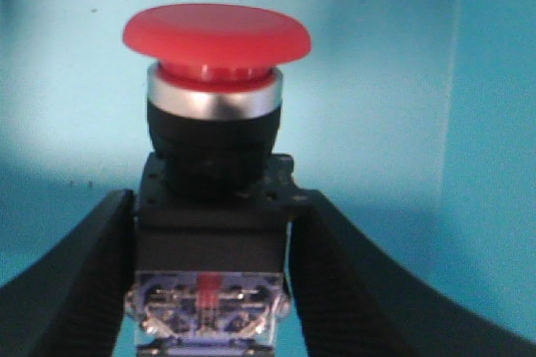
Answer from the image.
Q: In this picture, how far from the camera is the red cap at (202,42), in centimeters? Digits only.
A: 9.0
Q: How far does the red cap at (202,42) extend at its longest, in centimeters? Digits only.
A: 3.7
